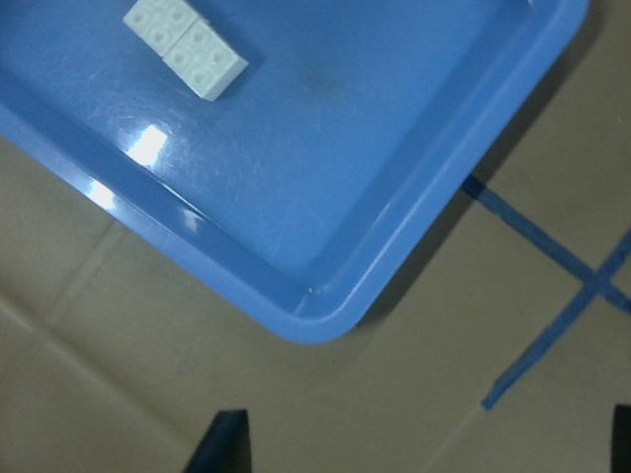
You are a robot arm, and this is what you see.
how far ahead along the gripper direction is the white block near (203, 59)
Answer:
7.5 inches
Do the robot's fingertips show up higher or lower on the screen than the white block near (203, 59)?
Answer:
Lower
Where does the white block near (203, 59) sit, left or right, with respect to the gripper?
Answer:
Left
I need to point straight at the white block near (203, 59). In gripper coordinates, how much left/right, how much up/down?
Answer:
Left 4.5 inches; up 4.9 inches
